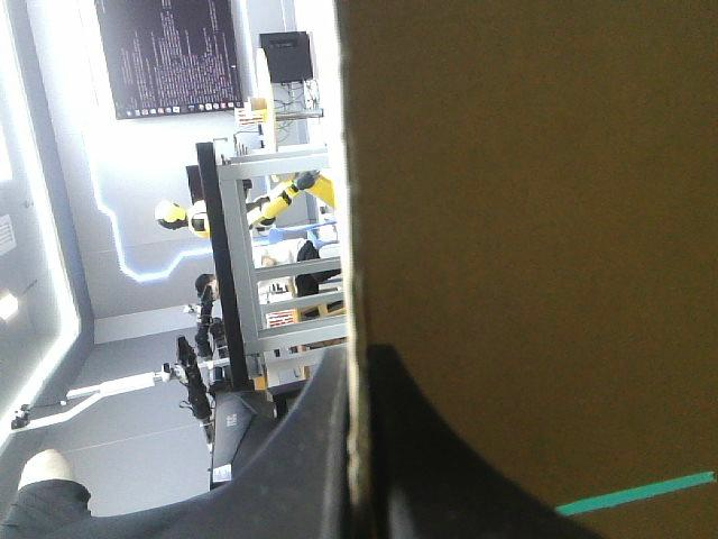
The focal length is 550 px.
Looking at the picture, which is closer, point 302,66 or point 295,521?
point 295,521

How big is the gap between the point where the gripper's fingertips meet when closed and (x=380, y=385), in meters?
0.024

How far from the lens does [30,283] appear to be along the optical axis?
4725 mm

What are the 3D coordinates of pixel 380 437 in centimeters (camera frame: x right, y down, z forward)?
(0.4, 2.9, 8.4)

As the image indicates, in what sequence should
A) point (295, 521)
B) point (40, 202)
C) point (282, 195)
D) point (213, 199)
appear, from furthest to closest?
point (40, 202) → point (282, 195) → point (213, 199) → point (295, 521)

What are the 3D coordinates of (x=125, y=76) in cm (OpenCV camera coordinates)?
(-198.7, -143.2, 484.9)

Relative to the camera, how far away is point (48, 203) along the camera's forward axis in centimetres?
481.7

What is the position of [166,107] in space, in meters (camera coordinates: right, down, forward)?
(-1.674, -1.203, 4.975)

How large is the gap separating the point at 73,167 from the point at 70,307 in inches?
50.13

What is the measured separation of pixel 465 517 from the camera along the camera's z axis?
6.1 cm

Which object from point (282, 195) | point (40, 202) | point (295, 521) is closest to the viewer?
point (295, 521)

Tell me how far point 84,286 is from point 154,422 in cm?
163.3

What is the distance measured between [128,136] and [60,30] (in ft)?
3.215

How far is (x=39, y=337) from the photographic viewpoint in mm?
4788

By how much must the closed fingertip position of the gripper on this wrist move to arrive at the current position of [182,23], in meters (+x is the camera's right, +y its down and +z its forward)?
(-1.480, -1.915, 4.687)

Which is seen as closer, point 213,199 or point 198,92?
point 213,199

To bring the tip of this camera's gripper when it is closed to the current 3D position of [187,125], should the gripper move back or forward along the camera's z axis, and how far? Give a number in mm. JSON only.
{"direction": "forward", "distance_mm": 4927}

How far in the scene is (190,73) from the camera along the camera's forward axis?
4.929 meters

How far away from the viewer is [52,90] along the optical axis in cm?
478.7

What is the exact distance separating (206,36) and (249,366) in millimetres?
3958

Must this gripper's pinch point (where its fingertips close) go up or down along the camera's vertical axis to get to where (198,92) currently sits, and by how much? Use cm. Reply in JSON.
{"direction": "up", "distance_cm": 136.7}

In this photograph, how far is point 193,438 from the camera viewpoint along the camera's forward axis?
420.1cm

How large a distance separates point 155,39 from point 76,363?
116.79 inches

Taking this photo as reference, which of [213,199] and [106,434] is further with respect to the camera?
[106,434]

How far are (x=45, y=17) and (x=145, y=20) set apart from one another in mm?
789

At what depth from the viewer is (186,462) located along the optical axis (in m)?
3.955

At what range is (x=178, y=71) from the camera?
4.909 metres
